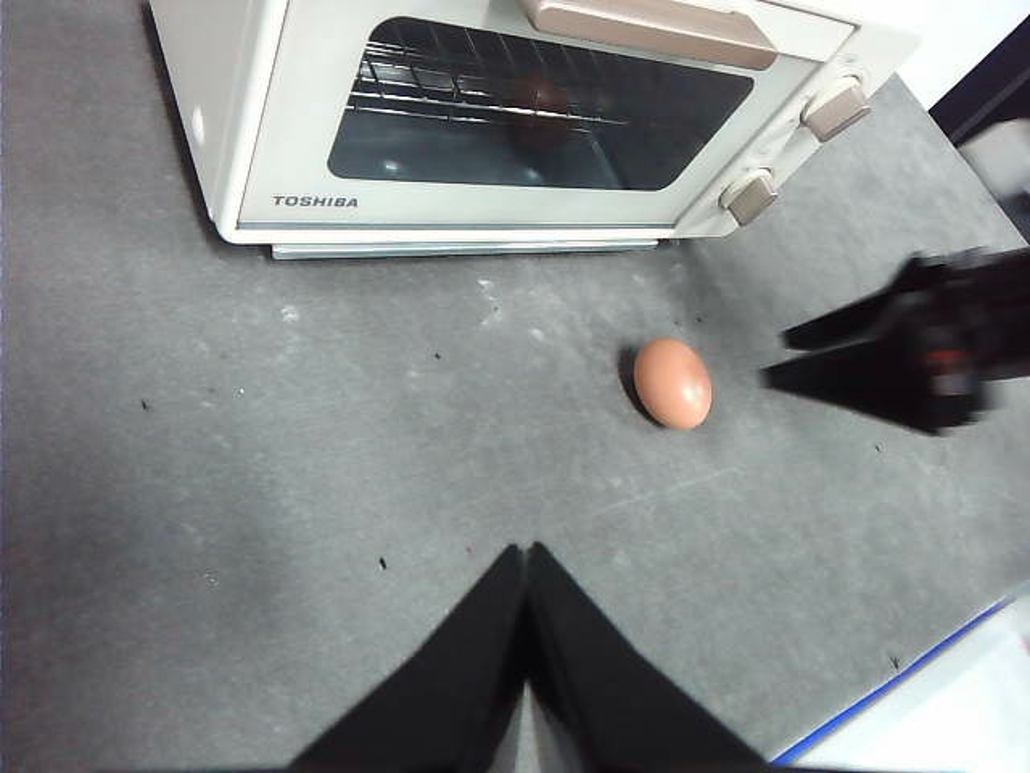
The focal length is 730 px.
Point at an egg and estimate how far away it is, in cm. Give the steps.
Location: (670, 374)
Edge pixels: (673, 338), (673, 427)
Size in the image = 427 - 338 = 89 px
Physical size: about 5.6 cm
Depth = focal length * physical size / size in the image = 730 * 5.6 / 89 = 45.9 cm
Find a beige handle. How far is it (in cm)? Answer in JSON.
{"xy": [678, 28], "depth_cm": 29.8}
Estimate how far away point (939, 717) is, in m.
0.441
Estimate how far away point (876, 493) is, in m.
0.526
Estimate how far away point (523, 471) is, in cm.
39.7
